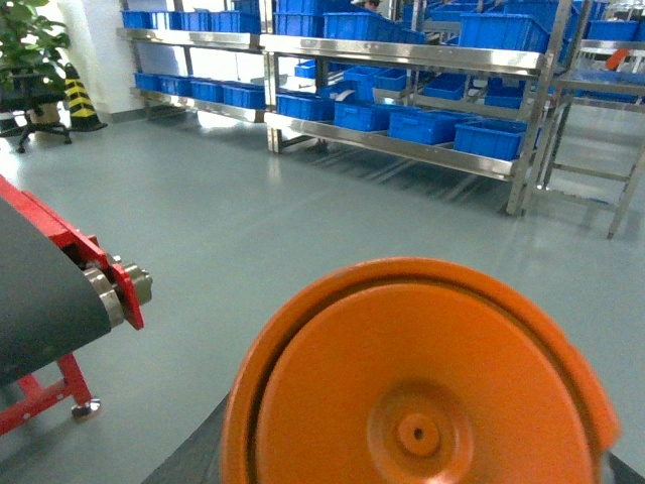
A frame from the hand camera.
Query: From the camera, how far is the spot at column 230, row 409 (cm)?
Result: ~7.8 cm.
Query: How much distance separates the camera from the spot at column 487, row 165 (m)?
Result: ~2.322 m.
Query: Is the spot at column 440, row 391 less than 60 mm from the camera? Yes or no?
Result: No.
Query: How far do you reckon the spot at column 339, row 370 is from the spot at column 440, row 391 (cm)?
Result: ~2.0 cm.
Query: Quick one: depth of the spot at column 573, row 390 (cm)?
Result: ~7.1 cm.
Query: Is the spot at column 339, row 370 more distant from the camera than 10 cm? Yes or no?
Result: No.
